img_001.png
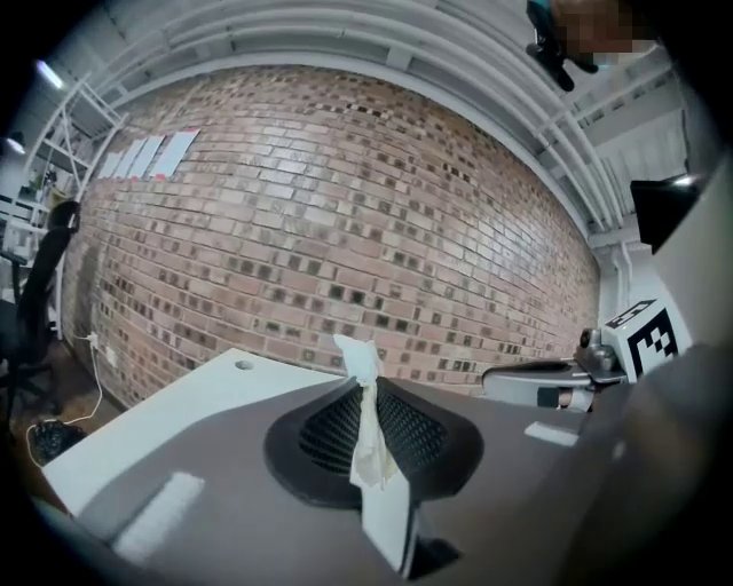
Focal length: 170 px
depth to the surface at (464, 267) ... 69 cm
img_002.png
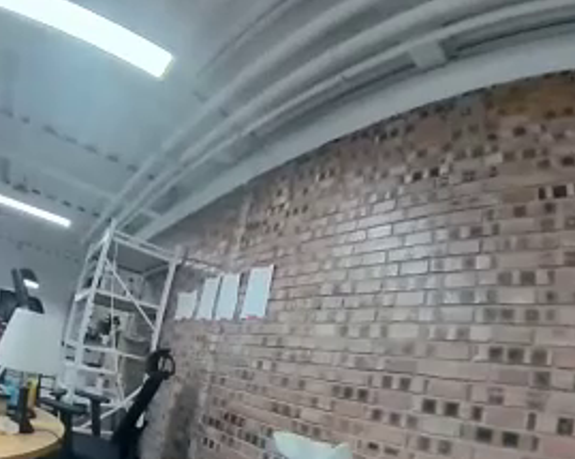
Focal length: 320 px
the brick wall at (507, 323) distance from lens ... 79 cm
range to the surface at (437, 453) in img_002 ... 72 cm
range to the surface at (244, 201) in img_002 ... 236 cm
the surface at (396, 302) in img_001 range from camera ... 63 cm
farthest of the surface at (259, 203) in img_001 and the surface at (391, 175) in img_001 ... the surface at (391, 175) in img_001
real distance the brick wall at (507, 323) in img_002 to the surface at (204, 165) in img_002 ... 282 cm
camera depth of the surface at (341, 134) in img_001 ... 60 cm
